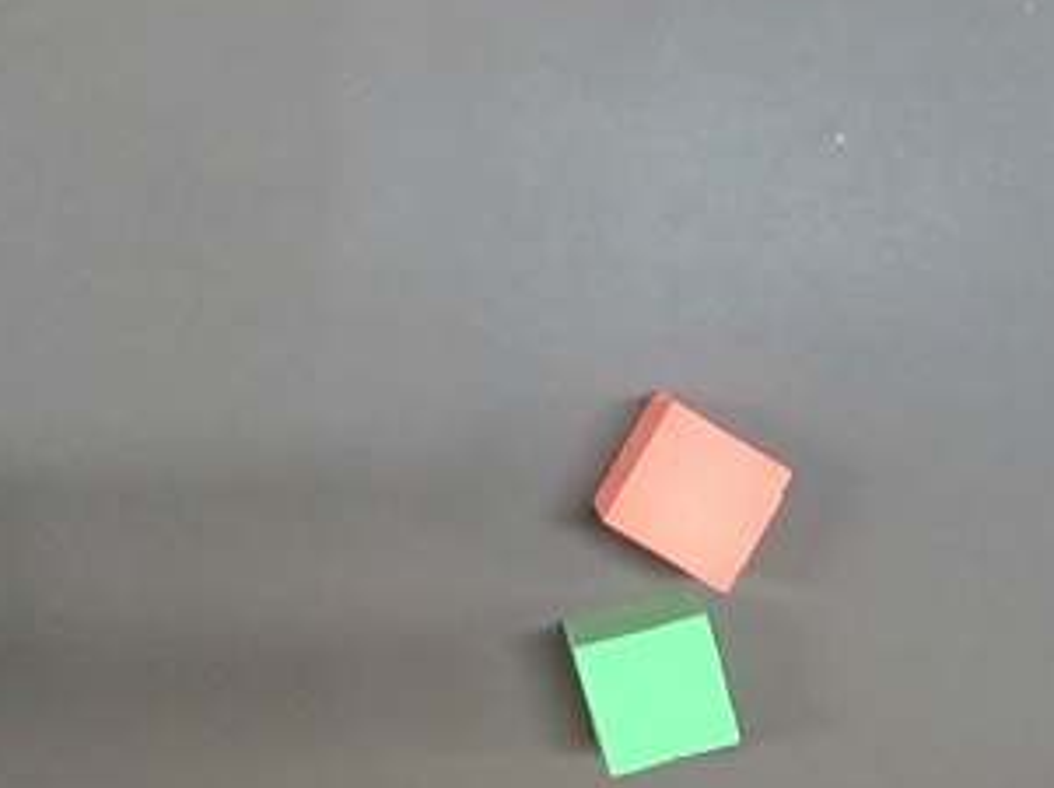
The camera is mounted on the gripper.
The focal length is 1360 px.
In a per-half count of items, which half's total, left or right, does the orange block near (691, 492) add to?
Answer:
right
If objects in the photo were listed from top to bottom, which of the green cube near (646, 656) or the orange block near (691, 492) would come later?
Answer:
the green cube
